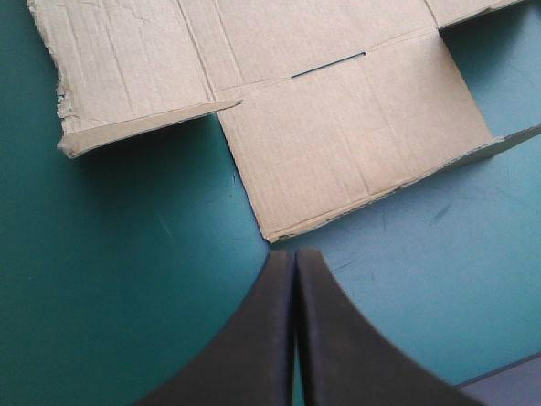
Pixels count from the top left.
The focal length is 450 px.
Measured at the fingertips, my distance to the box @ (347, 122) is 20.7 centimeters.
